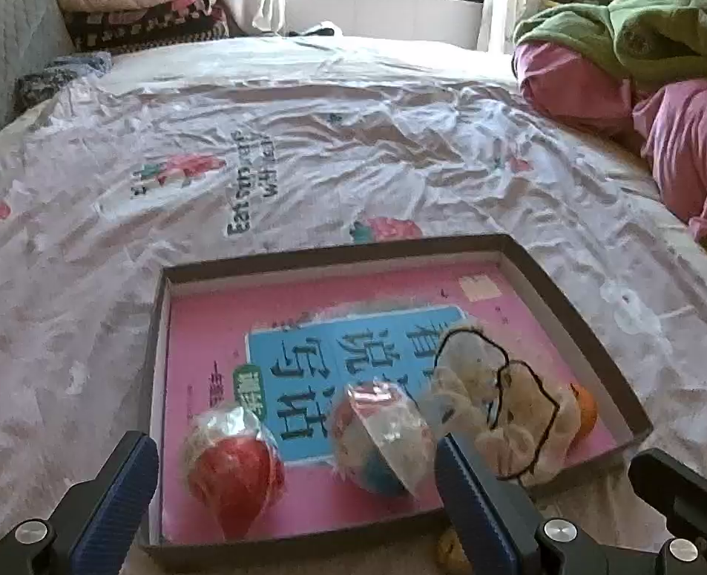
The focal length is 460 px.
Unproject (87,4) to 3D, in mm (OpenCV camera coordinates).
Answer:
(-949, -1092, 1260)

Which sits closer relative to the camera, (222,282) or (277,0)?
(222,282)

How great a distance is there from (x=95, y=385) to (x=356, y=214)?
302mm

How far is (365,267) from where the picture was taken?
15.19 inches

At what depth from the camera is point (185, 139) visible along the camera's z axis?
0.602m

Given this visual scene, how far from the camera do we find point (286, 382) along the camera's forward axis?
0.970 feet

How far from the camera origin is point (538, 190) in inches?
21.36

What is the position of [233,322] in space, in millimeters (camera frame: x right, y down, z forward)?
(-91, 26, 338)

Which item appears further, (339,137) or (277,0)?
(277,0)

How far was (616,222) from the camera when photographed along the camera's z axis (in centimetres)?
49.9

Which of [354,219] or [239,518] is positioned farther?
[354,219]

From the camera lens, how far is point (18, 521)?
18.6cm

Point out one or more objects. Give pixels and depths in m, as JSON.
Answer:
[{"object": "red wrapped ball", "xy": [231, 472], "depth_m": 0.191}, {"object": "white cloth bag", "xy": [501, 414], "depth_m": 0.237}, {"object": "shallow brown box", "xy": [559, 301], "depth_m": 0.339}]

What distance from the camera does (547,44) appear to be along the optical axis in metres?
0.855

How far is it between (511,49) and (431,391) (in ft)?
9.729

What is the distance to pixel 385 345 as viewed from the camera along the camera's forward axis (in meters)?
0.326

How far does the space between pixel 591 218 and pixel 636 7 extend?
0.582 meters

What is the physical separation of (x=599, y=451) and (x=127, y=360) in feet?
1.081
